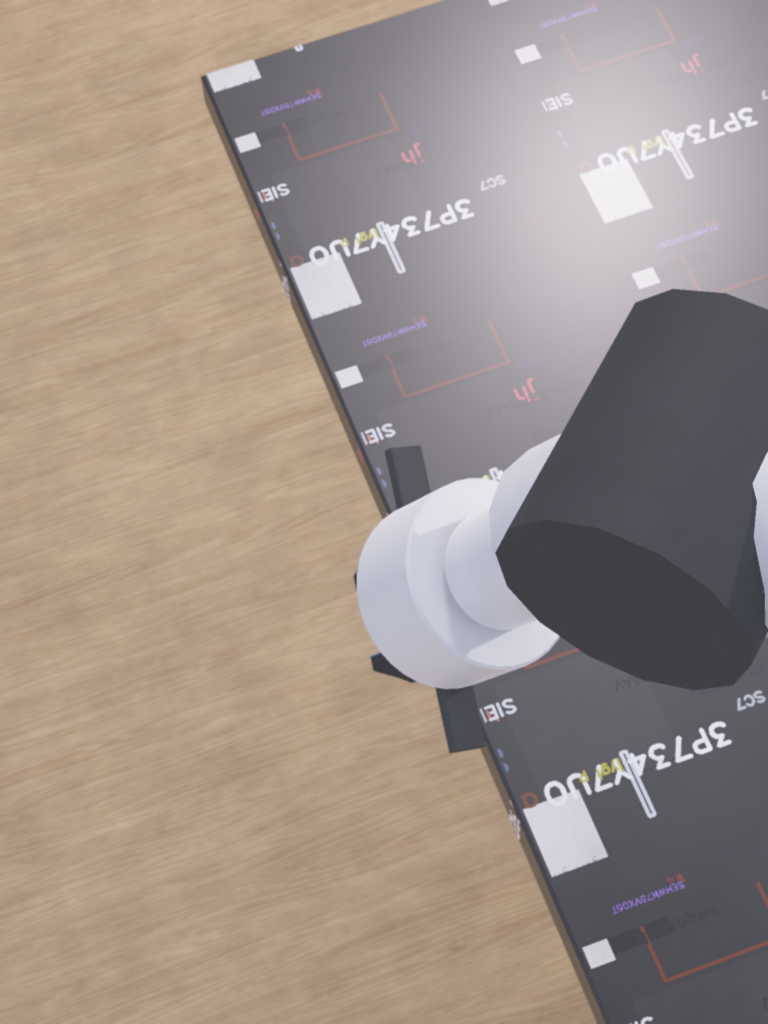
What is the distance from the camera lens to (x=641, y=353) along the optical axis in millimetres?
800

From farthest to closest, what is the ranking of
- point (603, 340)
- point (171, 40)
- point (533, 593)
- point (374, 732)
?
point (171, 40)
point (374, 732)
point (603, 340)
point (533, 593)

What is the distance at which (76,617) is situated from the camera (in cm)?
206.1

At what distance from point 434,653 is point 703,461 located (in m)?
0.182

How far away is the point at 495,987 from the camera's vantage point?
1.873 m

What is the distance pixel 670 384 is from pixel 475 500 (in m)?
0.159

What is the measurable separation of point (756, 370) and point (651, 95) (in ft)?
1.875

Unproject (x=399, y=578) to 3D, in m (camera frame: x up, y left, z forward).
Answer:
(-0.026, -0.006, 0.907)

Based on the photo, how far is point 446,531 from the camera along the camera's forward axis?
915mm

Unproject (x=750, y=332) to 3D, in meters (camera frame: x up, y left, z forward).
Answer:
(0.061, -0.125, 0.792)

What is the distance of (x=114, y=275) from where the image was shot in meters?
2.247

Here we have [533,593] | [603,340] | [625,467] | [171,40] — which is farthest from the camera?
[171,40]

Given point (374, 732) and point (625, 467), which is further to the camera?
point (374, 732)

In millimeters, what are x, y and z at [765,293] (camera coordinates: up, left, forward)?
(118, -205, 1251)

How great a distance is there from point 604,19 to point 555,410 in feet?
0.891

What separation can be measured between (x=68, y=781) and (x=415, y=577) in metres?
1.134

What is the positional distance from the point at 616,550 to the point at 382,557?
0.176 meters

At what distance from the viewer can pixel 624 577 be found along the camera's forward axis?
77.6 cm

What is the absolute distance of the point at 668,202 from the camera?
128.4cm

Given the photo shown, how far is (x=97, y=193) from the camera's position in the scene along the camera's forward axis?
7.538ft

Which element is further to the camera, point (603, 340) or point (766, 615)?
point (603, 340)

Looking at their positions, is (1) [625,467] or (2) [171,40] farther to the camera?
(2) [171,40]

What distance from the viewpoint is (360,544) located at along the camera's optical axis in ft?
6.838
